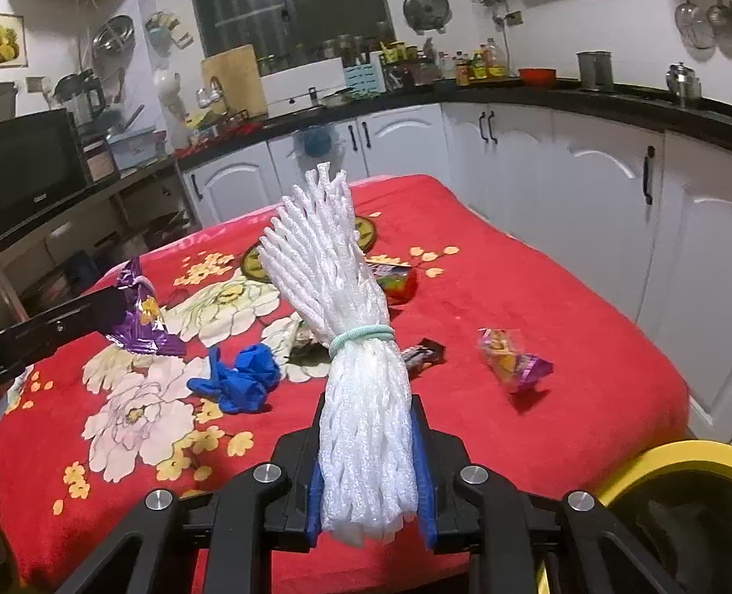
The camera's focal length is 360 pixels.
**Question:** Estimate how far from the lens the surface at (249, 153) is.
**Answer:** Estimated at 1477 mm.

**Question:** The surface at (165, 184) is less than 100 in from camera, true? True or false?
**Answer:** True.

